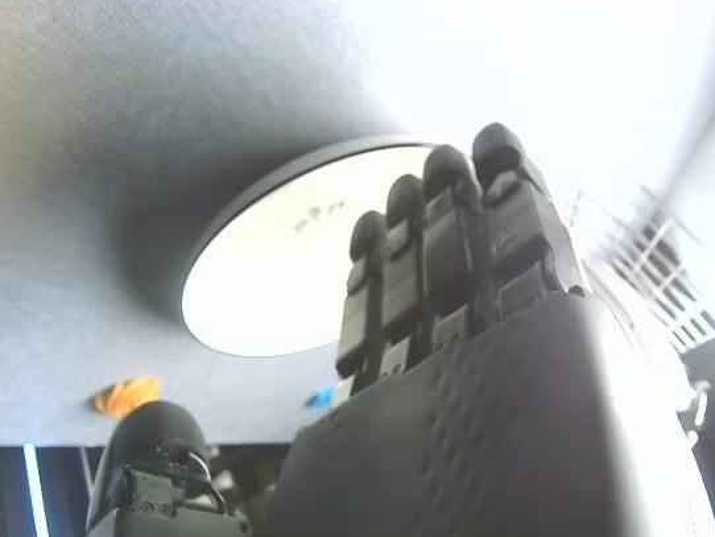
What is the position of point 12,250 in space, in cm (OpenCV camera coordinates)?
(-13.6, -0.7, 18.0)

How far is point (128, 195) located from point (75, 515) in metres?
0.53

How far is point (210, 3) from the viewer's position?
14.3cm

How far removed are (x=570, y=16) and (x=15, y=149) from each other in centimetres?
24.5

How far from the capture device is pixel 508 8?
0.644 feet

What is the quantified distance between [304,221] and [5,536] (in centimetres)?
51.2

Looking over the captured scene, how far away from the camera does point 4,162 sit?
0.499 ft

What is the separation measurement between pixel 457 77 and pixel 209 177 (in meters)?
0.13

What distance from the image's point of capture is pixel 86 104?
0.15m

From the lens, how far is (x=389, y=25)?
17.7 cm

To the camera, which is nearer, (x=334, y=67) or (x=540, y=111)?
(x=334, y=67)

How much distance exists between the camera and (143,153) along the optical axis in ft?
0.57

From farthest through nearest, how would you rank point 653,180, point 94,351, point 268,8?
point 653,180 > point 94,351 > point 268,8

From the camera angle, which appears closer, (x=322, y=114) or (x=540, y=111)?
(x=322, y=114)

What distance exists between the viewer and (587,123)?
0.30 m

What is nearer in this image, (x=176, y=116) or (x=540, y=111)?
(x=176, y=116)

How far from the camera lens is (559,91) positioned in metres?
0.26

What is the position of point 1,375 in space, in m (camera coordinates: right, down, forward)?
(-0.190, 0.057, 0.239)

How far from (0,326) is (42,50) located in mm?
141

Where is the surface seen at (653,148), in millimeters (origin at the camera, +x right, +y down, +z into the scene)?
(272, -111, 388)

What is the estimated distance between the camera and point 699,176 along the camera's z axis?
0.45 metres

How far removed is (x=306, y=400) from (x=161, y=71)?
17.71 inches

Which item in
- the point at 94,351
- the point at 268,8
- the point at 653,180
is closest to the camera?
the point at 268,8
